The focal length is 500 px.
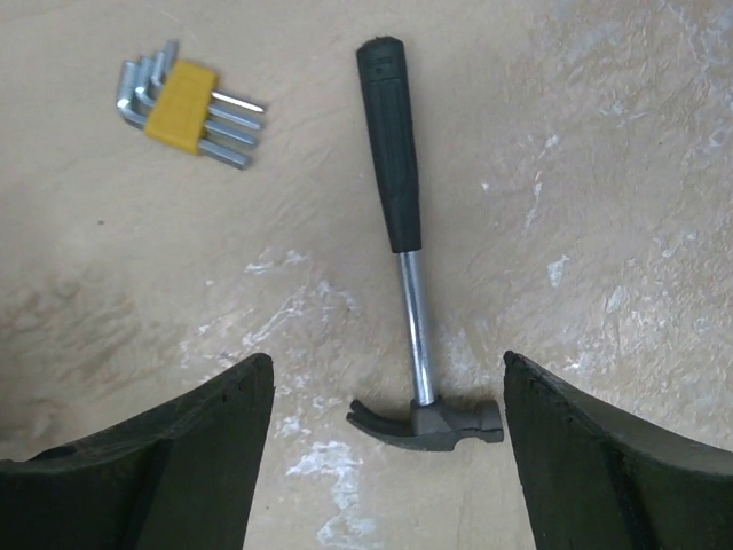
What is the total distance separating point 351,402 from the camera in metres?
0.223

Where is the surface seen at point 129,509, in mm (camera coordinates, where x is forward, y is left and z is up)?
(69, 33, -32)

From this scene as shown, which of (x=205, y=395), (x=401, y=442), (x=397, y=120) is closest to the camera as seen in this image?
(x=205, y=395)

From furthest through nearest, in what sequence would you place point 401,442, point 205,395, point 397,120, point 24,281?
point 24,281
point 401,442
point 397,120
point 205,395

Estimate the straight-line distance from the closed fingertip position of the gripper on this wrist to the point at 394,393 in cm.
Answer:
7.6

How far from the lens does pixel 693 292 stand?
195mm

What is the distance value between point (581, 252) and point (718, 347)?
0.232ft

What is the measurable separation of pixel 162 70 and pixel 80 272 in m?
0.097

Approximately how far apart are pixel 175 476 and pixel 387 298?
0.138m

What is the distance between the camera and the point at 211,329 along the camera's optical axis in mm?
226

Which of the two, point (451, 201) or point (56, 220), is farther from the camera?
point (56, 220)

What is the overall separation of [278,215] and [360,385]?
8.2 cm

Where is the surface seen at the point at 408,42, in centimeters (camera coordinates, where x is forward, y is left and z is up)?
(19.4, -1.6, 9.0)

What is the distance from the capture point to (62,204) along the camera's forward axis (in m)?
0.225

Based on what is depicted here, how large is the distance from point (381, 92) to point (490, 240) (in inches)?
2.84

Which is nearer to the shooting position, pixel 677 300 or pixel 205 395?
pixel 205 395

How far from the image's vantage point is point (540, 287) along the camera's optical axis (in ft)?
0.666

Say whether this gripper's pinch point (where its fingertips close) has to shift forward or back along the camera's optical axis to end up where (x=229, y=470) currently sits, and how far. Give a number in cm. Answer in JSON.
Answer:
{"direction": "back", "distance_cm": 3.8}

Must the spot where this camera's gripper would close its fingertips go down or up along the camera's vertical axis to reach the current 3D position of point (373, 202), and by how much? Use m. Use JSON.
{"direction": "up", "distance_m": 0.058}

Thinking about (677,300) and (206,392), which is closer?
(206,392)

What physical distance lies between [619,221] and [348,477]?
0.535 feet

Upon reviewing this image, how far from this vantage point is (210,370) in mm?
230

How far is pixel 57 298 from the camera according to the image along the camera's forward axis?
0.765 ft

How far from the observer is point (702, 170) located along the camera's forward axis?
0.612 ft

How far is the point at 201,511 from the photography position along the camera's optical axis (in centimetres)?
9.3

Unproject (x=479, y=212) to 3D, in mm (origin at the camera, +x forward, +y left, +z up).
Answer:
(201, -46, 25)

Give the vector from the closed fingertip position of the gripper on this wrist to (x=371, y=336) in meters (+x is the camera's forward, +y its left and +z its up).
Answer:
(0.069, 0.004, 0.002)
